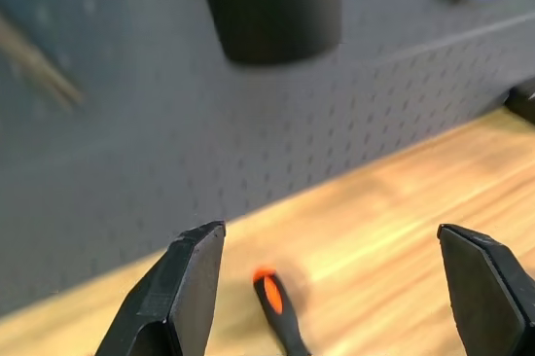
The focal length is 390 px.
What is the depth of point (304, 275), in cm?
33.8
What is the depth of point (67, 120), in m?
0.237
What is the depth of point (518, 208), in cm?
39.5
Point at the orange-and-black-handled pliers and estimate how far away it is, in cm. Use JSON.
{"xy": [273, 298], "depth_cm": 30.8}
